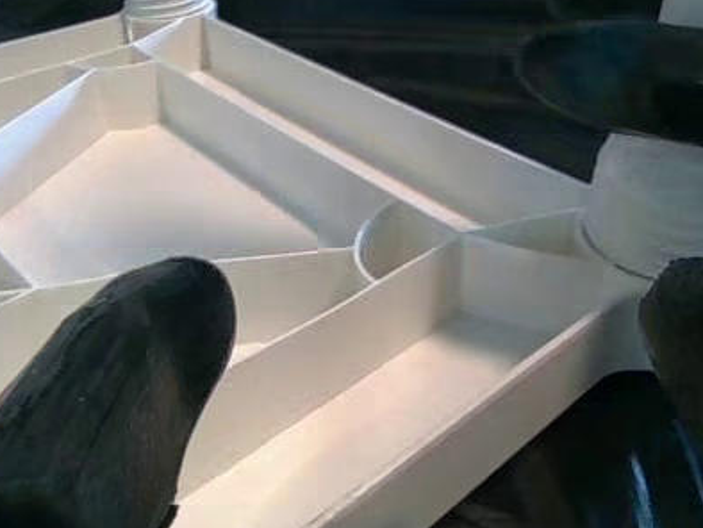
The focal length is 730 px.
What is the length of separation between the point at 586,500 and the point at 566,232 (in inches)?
2.93

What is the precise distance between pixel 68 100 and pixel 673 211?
0.268m

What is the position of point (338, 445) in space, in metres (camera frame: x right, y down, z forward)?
(-0.003, 0.048, 0.197)

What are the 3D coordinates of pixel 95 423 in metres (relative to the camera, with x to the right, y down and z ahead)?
(-0.023, 0.014, 0.068)

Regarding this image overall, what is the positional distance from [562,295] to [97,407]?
16.5cm

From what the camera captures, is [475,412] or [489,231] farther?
[489,231]

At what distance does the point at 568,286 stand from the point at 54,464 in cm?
17.0

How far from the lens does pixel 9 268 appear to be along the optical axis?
25.3 centimetres

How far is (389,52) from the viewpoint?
1.429 ft

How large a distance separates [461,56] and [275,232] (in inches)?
8.16

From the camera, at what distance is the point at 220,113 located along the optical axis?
0.328 meters

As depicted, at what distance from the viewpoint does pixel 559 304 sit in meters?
0.212

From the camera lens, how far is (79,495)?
0.065 meters

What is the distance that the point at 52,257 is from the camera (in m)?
0.273

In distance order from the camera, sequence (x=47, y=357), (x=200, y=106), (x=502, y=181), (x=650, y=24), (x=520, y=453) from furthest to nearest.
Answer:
(x=200, y=106) → (x=502, y=181) → (x=520, y=453) → (x=650, y=24) → (x=47, y=357)

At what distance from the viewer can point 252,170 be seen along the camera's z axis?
1.013 ft

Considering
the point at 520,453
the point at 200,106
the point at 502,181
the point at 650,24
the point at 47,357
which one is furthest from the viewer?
the point at 200,106

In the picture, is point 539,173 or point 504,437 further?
point 539,173

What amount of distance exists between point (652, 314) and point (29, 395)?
0.078 m

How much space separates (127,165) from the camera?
328 mm

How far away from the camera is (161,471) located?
82mm

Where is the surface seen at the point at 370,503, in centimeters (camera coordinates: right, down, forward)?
(0.4, 4.9, 15.4)

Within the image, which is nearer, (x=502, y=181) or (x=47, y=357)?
(x=47, y=357)
